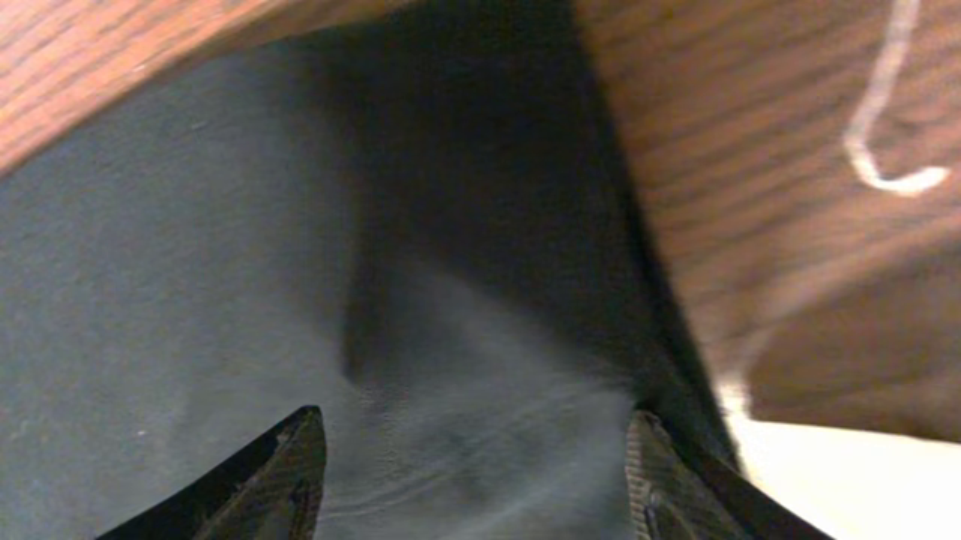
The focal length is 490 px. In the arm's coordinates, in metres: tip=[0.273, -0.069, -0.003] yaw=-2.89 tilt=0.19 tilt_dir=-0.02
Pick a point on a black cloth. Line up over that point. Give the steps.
Black cloth: pixel (449, 300)
Where the gripper would land: (484, 410)
Gap right in the picture ≈ -0.007 m
Gap up in the picture ≈ 0.026 m
Picture right, in the arm's axes = (cos(yaw), sin(yaw)) = (cos(-2.89), sin(-2.89)) = (-0.969, -0.249)
Picture up, in the arm's axes = (-sin(yaw), cos(yaw)) = (0.249, -0.969)
Move = gap right × picture right + gap up × picture up = -0.007 × (-0.969, -0.249) + 0.026 × (0.249, -0.969) = (0.013, -0.023) m
Target = tip + move = (0.273, -0.069) + (0.013, -0.023) = (0.286, -0.092) m
Distance to move = √(0.013² + (-0.023)²) = 0.026 m
Lined up before the move (within 0.02 m)? 0.026 ≥ 0.02, so no
